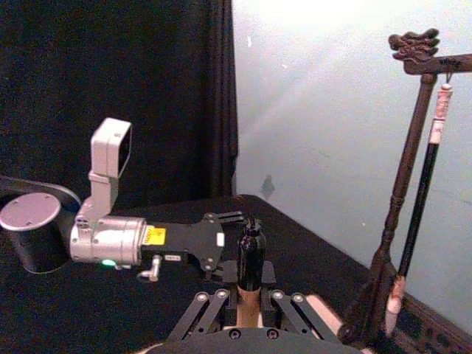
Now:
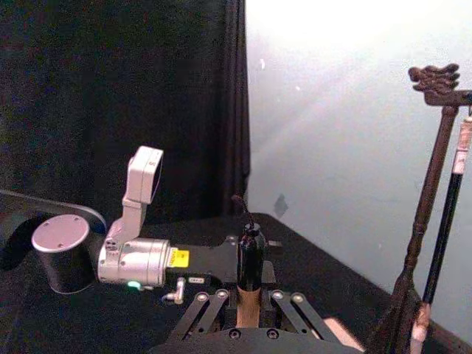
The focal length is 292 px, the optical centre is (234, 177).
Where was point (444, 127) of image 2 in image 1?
[422, 97]
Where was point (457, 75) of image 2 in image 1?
[437, 41]
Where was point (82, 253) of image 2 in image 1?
[53, 232]
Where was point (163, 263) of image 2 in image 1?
[138, 241]
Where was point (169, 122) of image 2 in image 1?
[153, 102]
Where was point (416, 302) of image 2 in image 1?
[392, 275]
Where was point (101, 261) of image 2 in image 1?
[73, 239]
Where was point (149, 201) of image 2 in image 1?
[117, 175]
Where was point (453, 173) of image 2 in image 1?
[429, 143]
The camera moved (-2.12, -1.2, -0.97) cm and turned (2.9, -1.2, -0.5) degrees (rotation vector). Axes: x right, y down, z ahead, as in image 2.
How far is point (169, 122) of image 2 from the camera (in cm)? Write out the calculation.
Match in image 1: (153, 102)
Lens distortion: small
With the camera's turn undone = (153, 102) rotated by (-2.9, 1.2, 0.5) degrees = (161, 117)
Shift in x = 161 - 169 = -8 px, too small to triangulate
Estimated depth ≈ 89.6 cm
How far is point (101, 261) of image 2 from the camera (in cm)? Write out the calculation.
Match in image 1: (73, 239)
Lens distortion: small
With the camera's turn undone = (73, 239) rotated by (-2.9, 1.2, 0.5) degrees = (78, 252)
Shift in x = 78 - 101 = -23 px
Pixels from centre = 78 - 234 = -156 px
Depth = (focal length · move right - pixels from centre · move ahead) / shift = (292 · (-2.12) - (-156) · (-0.97)) / (-23) = (-619.04 - 151.32) / (-23) = -770.36 / (-23) = 33.5 cm
